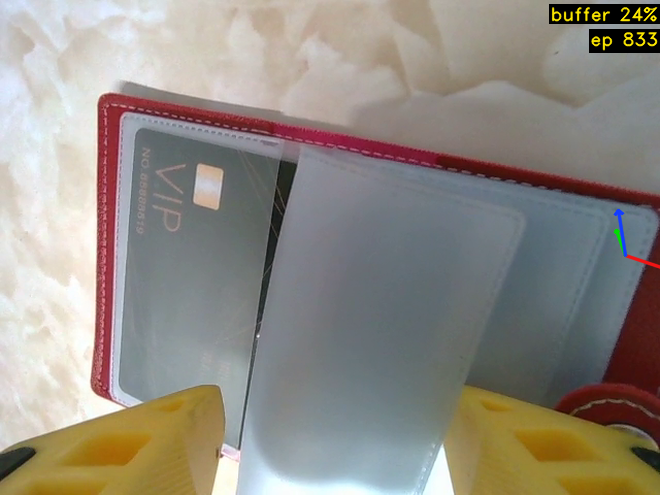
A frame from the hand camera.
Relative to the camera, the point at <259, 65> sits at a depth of 105mm.
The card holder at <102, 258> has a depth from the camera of 133mm.
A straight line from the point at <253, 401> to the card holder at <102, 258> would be 71mm long.
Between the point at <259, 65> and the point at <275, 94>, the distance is 9mm.
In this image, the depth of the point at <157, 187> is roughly 116mm.
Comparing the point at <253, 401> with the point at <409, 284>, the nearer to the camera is the point at <409, 284>.
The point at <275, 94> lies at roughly 105mm from the camera.
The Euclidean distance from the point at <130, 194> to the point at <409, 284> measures 87mm.
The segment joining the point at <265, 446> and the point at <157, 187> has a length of 77mm.
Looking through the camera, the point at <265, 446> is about 103mm away.
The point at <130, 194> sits 120mm from the camera.
